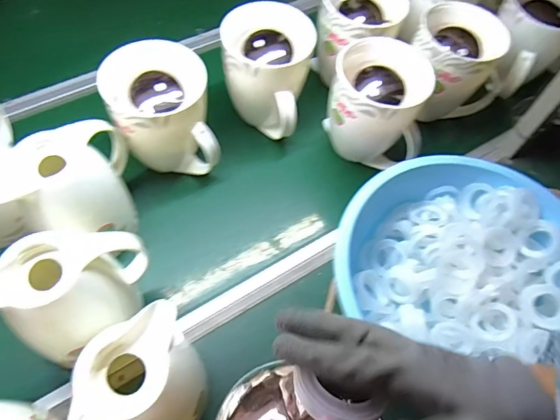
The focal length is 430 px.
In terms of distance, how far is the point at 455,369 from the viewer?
0.261m

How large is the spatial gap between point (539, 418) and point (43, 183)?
54.9cm

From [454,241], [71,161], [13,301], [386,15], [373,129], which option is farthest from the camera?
[386,15]

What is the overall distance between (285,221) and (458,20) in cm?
48.0

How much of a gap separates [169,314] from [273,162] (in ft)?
1.365

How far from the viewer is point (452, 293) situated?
0.622m

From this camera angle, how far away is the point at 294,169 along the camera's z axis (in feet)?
2.627

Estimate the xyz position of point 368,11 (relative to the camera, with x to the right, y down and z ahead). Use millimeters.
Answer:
(168, -380, 820)

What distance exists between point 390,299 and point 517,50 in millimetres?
552

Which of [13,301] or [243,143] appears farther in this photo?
[243,143]

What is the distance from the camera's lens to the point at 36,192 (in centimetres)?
52.8

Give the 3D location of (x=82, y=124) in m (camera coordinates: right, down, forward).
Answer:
(-0.275, -0.118, 0.591)

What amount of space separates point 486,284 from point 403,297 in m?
0.116

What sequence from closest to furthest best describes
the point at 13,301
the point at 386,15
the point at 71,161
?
the point at 13,301, the point at 71,161, the point at 386,15

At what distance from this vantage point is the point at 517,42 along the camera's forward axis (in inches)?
32.55

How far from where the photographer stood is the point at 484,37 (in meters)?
0.756

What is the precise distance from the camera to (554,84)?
0.711m

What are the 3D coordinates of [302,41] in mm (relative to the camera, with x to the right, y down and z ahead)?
(37, -285, 725)

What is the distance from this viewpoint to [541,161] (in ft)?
2.799

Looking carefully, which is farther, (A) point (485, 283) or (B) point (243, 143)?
(B) point (243, 143)

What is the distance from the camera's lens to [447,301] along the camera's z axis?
0.628 m

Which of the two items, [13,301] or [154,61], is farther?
[154,61]

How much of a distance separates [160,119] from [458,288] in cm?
49.0
